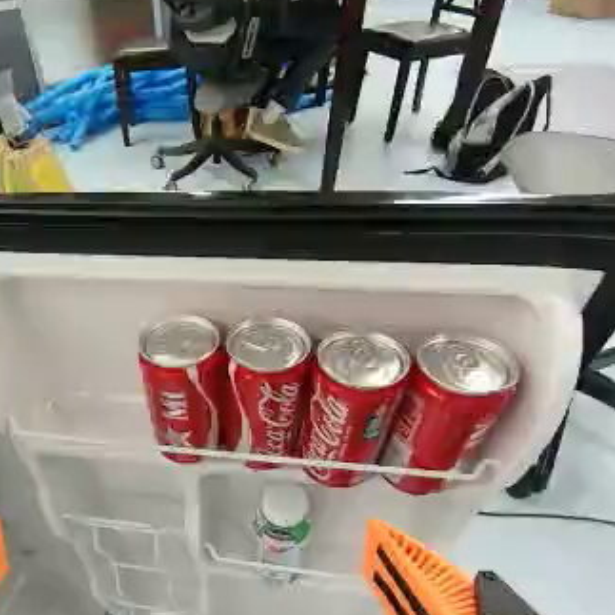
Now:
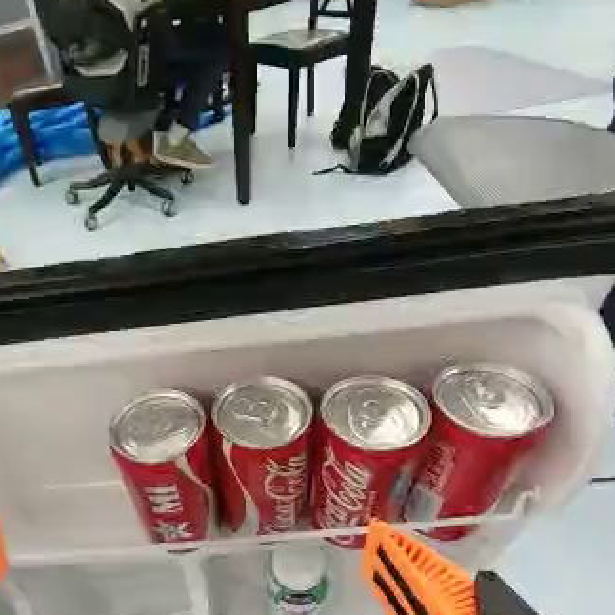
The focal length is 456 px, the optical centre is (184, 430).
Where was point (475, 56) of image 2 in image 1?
[602, 75]
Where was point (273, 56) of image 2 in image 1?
[386, 45]
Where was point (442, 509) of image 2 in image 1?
[410, 460]
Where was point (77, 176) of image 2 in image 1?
[166, 141]
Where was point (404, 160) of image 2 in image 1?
[501, 172]
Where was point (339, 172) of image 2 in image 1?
[432, 174]
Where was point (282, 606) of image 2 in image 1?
[264, 540]
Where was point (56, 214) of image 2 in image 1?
[140, 175]
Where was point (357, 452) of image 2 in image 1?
[339, 387]
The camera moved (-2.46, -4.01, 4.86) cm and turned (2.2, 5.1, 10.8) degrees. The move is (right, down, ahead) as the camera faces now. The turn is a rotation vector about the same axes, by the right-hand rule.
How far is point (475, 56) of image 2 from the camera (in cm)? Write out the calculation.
Same point in image 1: (602, 75)
Lens distortion: too large to triangulate
Estimated depth: about 329.4 cm
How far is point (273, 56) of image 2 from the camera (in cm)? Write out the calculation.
Same point in image 1: (386, 45)
Lens distortion: too large to triangulate
Estimated depth: about 237.6 cm
